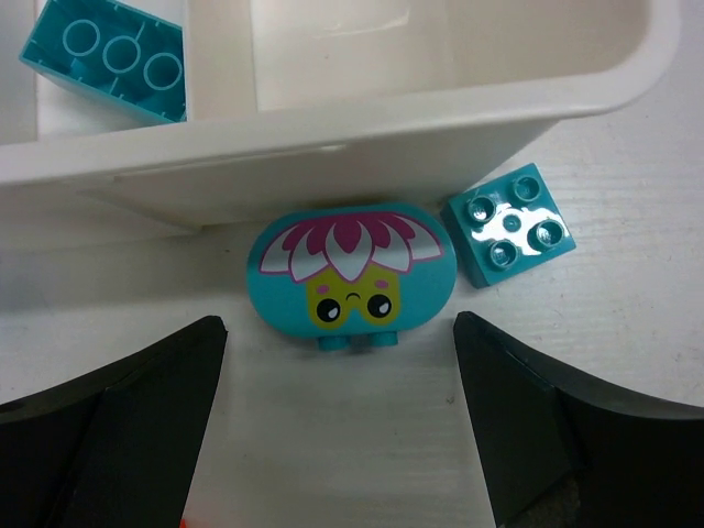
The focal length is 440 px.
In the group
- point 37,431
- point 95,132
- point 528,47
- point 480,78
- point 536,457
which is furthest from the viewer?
point 95,132

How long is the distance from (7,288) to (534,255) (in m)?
0.196

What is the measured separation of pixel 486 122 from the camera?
0.071 m

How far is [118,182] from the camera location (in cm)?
8.9

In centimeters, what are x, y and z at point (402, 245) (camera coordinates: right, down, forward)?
(1.4, -0.6, 12.9)

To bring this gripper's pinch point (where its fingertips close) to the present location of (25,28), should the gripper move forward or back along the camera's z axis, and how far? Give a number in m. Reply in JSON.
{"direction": "forward", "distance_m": 0.023}

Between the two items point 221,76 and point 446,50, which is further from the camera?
point 446,50

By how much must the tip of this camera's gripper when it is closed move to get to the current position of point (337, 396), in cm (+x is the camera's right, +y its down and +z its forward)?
(-0.1, 2.8, 0.8)

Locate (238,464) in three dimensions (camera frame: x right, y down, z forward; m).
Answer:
(-0.042, 0.072, 0.157)

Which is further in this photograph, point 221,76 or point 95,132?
point 95,132

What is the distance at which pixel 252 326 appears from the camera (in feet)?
0.529

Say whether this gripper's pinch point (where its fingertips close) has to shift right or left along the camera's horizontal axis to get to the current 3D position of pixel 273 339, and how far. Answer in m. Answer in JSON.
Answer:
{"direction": "left", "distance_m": 0.025}

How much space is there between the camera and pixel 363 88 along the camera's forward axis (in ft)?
0.545

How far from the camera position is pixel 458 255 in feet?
0.524

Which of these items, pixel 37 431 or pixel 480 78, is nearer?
pixel 37 431

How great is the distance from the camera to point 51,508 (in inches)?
2.62

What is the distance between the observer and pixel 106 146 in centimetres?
7.2

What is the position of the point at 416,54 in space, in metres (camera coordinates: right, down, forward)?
(0.024, -0.082, 0.166)

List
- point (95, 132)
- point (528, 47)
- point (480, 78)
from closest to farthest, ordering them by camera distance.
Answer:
1. point (528, 47)
2. point (480, 78)
3. point (95, 132)

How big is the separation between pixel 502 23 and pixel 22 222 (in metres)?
0.145

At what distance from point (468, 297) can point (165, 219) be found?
0.348 ft

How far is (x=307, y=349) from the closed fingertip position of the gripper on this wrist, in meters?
0.019

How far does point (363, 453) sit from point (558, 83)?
0.132 m

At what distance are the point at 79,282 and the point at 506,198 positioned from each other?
160 mm

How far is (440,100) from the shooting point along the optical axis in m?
0.071

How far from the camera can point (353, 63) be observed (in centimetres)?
16.7
